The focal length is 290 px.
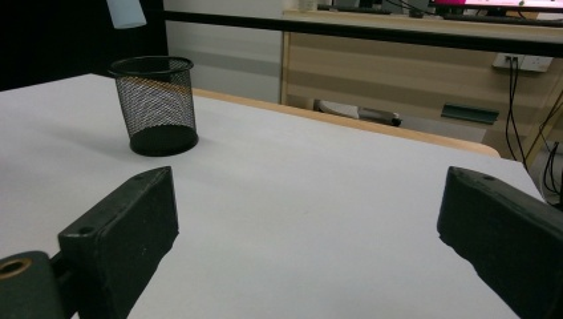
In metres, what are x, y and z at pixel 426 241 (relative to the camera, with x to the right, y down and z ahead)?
(0.120, 0.067, 0.236)

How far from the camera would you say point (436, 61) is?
123.7 centimetres

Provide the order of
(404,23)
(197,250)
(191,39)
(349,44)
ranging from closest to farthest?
(197,250) → (404,23) → (349,44) → (191,39)

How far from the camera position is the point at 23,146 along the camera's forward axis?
0.341 metres

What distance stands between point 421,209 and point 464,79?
47.71 inches

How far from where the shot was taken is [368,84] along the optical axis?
1.405 metres

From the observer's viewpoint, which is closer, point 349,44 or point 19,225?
point 19,225

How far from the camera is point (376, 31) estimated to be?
1.010 metres

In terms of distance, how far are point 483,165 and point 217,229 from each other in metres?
0.330

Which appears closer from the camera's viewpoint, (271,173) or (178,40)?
(271,173)

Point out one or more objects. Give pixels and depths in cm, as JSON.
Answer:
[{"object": "cup", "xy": [156, 105], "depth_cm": 31.1}]

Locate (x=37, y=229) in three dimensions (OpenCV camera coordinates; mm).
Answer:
(-192, 56, 227)

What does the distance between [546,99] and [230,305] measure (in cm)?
146.9

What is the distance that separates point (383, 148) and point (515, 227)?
0.328 m

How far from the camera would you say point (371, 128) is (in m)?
0.508

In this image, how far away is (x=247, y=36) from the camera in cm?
152.7

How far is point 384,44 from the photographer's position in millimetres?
1290

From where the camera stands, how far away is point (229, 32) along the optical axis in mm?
1560
